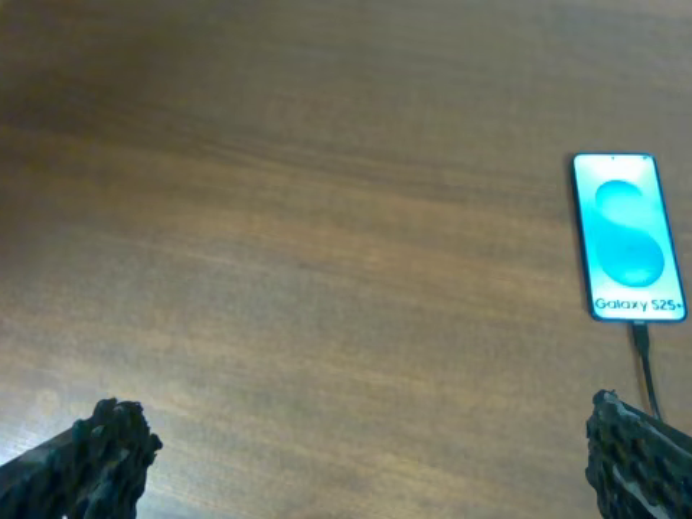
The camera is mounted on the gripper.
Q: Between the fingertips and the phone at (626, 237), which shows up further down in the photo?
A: In the photo, the fingertips appear further down.
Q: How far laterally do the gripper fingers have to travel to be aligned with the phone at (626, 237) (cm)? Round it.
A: That's 22 centimetres right.
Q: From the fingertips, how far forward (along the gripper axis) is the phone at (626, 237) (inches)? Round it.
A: 12 inches.
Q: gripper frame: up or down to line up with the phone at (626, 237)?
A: Move down.
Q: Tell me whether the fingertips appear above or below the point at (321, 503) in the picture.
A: In the picture, the fingertips are above the point at (321, 503).
